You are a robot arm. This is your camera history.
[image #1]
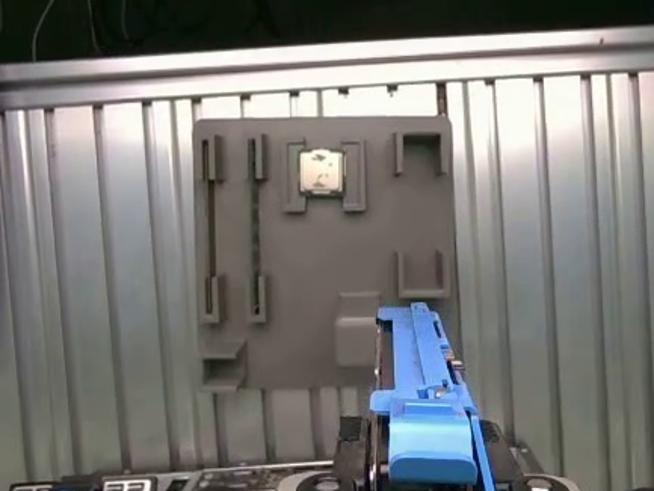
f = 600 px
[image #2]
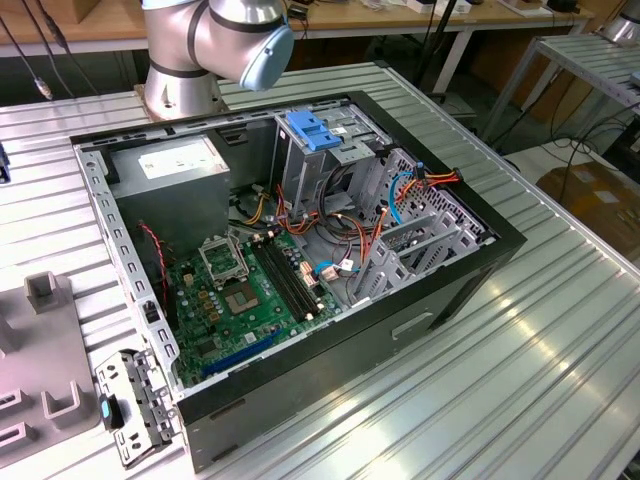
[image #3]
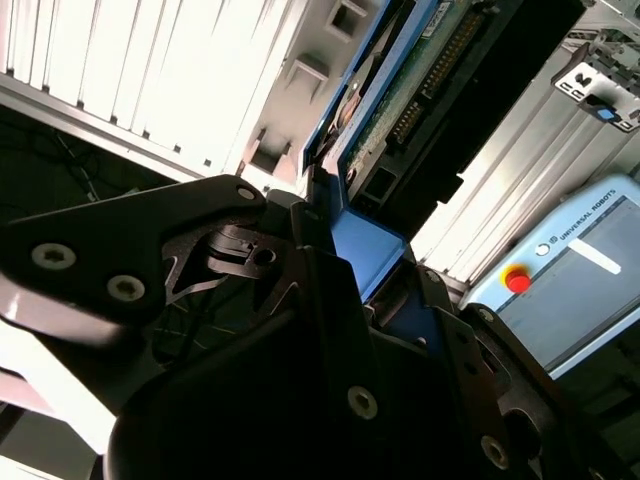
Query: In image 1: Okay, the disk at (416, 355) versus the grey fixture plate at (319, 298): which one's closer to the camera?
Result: The disk.
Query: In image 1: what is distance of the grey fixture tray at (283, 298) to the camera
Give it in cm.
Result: 48.0 cm.
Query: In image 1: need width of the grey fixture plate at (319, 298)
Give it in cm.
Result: 20.4 cm.
